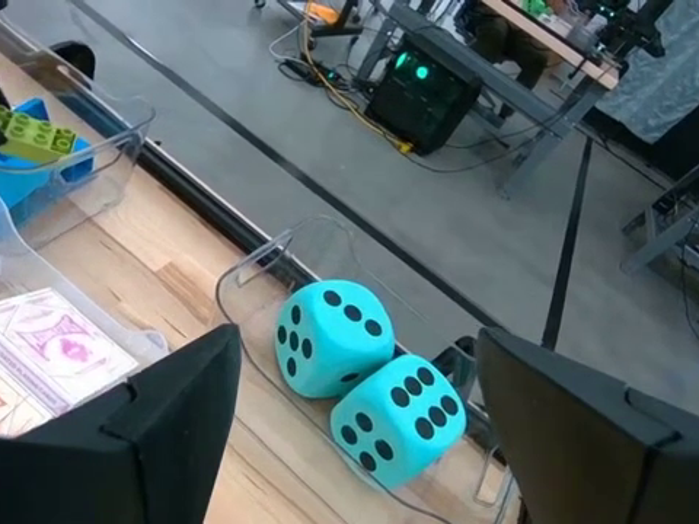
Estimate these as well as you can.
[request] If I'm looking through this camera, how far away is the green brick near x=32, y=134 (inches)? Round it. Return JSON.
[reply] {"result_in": 14}
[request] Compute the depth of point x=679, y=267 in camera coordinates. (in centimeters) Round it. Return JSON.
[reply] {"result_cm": 338}
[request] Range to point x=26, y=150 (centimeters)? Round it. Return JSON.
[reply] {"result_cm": 36}
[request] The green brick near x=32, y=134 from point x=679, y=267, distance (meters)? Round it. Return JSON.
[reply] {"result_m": 3.91}
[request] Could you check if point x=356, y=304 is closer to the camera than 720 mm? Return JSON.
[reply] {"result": true}
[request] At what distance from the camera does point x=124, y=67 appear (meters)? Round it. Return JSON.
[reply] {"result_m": 2.14}
